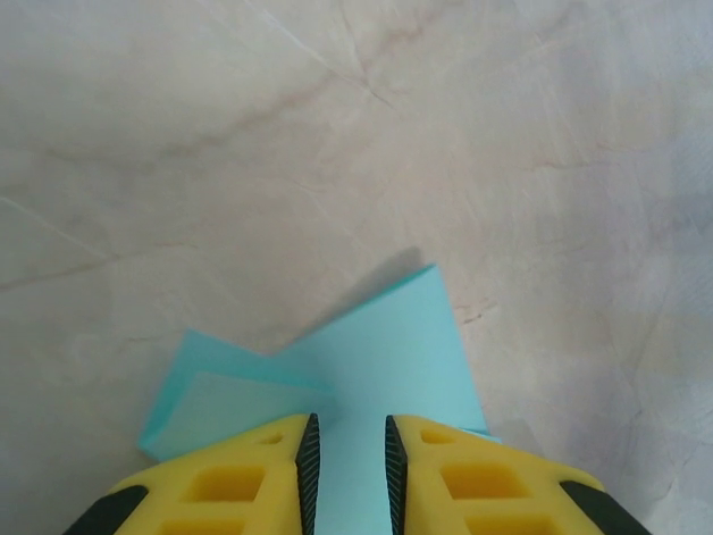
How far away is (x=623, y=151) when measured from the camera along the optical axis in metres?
0.195

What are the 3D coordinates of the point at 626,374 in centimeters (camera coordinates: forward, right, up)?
(19.2, 11.6, -4.6)

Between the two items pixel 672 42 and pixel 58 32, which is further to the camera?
pixel 672 42

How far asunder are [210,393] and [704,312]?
0.282 metres

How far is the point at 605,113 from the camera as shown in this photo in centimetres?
18.5

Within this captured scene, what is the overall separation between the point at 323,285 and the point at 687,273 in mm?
230

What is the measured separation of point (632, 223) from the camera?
7.80 inches

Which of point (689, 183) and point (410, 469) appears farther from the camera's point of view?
point (689, 183)

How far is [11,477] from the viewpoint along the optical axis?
6.6 centimetres

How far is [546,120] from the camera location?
0.516 feet

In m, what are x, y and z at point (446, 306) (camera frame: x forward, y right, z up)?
(0.124, 0.025, -0.011)

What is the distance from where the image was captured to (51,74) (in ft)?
0.228

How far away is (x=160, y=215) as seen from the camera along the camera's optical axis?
7.9 cm

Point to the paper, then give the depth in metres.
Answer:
(377, 348), 0.109 metres

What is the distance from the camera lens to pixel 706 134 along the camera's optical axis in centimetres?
26.1

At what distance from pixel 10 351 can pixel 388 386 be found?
77mm

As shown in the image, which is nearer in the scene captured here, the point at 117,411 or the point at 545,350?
the point at 117,411

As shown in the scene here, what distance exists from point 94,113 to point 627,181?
0.204 metres
